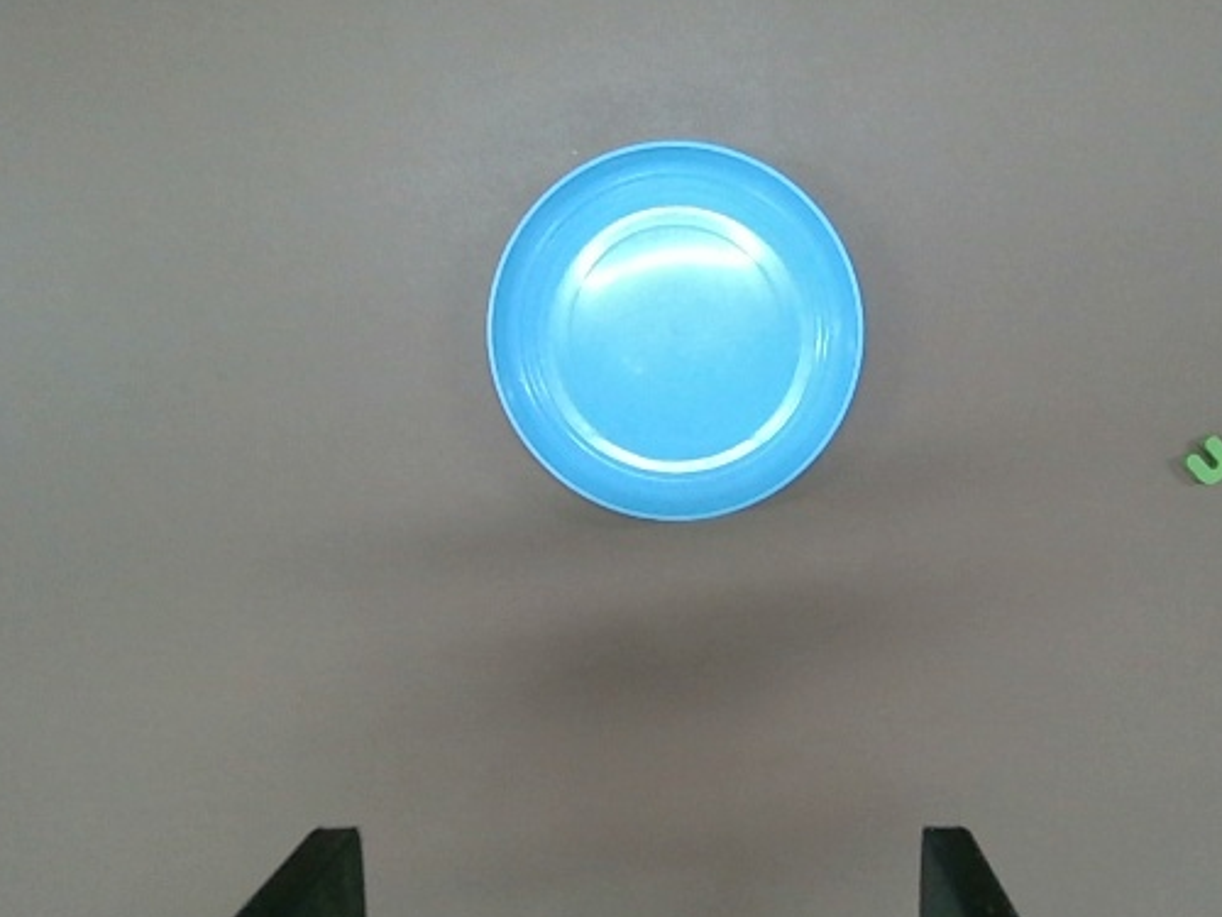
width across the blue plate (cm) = 19.6
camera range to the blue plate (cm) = 51.3
